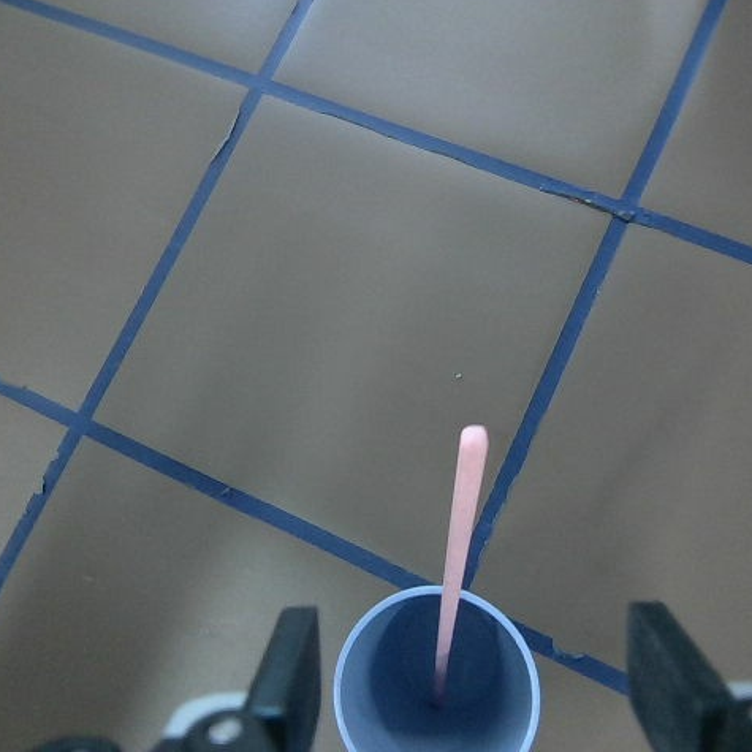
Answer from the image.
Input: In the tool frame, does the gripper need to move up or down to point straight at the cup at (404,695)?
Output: down
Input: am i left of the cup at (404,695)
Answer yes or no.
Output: no
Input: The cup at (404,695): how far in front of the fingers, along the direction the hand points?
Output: around 192 mm
